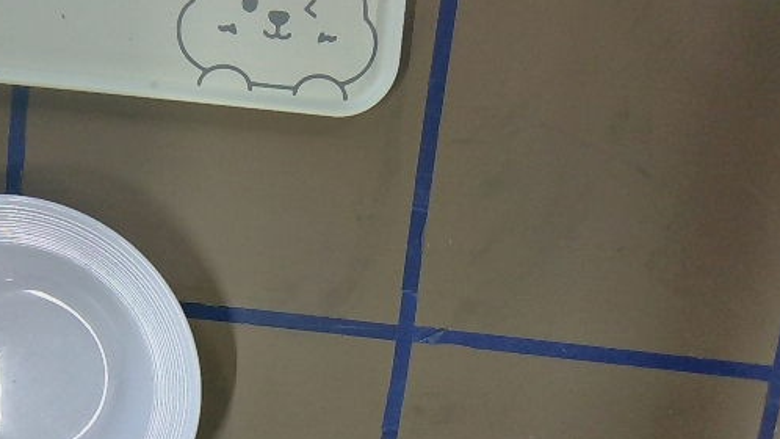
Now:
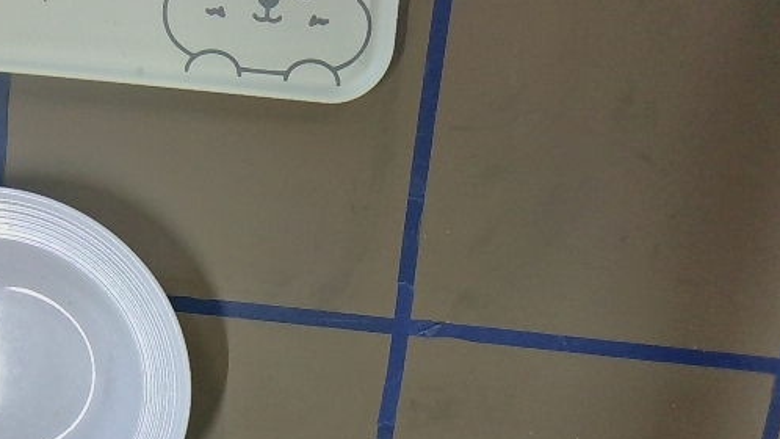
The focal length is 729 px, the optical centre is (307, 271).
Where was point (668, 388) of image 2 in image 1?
[664, 394]
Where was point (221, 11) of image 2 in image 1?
[233, 28]
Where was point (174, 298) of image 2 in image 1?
[186, 304]
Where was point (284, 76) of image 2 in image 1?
[293, 90]
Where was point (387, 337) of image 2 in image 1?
[391, 344]
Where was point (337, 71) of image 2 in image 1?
[344, 86]
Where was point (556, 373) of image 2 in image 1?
[556, 379]
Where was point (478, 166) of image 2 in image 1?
[480, 178]
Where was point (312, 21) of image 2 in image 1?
[320, 38]
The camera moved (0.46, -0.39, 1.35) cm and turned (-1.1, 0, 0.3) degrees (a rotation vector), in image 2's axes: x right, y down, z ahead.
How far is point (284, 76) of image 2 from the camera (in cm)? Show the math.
In image 1: (293, 90)
Lens distortion: small
Without the rotation = (293, 90) rotated by (1.1, 0, -0.3) degrees = (292, 75)
Shift in x = 292 - 284 = 8 px, too small to triangulate
Depth: about 41.1 cm
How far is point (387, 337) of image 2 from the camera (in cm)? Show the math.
In image 1: (391, 344)
Lens distortion: small
Without the rotation = (391, 344) rotated by (1.1, 0, -0.3) degrees = (391, 329)
Shift in y = 329 - 337 = -8 px, too small to triangulate
Depth: about 43.8 cm
